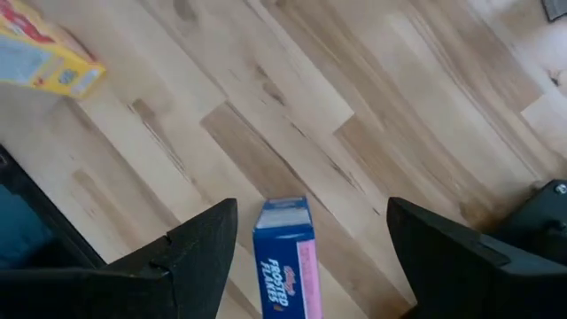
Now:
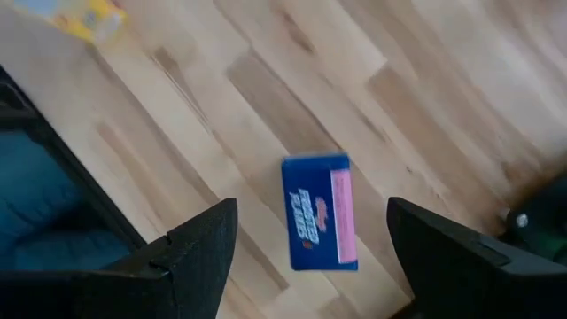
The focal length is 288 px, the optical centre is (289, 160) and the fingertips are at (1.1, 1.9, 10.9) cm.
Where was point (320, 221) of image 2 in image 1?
[289, 286]
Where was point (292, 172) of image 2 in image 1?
[262, 242]
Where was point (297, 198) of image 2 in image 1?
[267, 266]
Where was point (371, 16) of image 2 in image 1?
[338, 71]
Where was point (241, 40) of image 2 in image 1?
[217, 92]
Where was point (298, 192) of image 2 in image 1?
[268, 262]
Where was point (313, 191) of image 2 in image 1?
[281, 261]
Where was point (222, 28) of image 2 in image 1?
[199, 81]
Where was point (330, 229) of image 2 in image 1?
[297, 294]
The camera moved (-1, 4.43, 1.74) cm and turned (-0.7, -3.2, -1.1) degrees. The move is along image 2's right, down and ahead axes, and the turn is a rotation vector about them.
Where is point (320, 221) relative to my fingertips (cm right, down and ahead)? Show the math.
Same point in image 1: (289, 286)
Lens distortion: small
Without the rotation = (289, 286) rotated by (0.7, 3.2, 1.1) degrees = (303, 282)
Parallax in y = 282 − 221 = 61 px
Pixels from centre = 282 − 160 = 122 px
Depth = (focal length × move down − pixels from centre × move ahead) / parallax = (288 × 4.43 − 122 × 1.74) / 61 = (1275.84 − 212.28) / 61 = 1063.56 / 61 = 17.4 cm
Right of the camera = (x − centre x) × depth / focal length = (320 − 289) × 17.4 / 288 = 1.9 cm
Down from the camera = (y − centre y) × depth / focal length = (221 − 160) × 17.4 / 288 = 3.7 cm
Offset = (right, down, depth) − fingertips = (1.9, 3.7, 17.4) − (1.1, 1.9, 10.9) = (0.8, 1.8, 6.5) cm
If I closed now, would that point be between the fingertips? no
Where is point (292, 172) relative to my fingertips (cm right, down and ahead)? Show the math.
Same point in image 1: (262, 242)
Lens distortion: small
Without the rotation = (262, 242) rotated by (0.7, 3.2, 1.1) degrees = (277, 238)
Parallax in y = 238 − 172 = 66 px
Pixels from centre = 238 − 160 = 78 px
Depth = (focal length × move down − pixels from centre × move ahead) / parallax = (288 × 4.43 − 78 × 1.74) / 66 = (1275.84 − 135.72) / 66 = 1140.12 / 66 = 17.3 cm
Right of the camera = (x − centre x) × depth / focal length = (292 − 289) × 17.3 / 288 = 0.2 cm
Down from the camera = (y − centre y) × depth / focal length = (172 − 160) × 17.3 / 288 = 0.7 cm
Offset = (right, down, depth) − fingertips = (0.2, 0.7, 17.3) − (1.1, 1.9, 10.9) = (-0.9, -1.2, 6.4) cm
If I closed now, would that point be between the fingertips? no
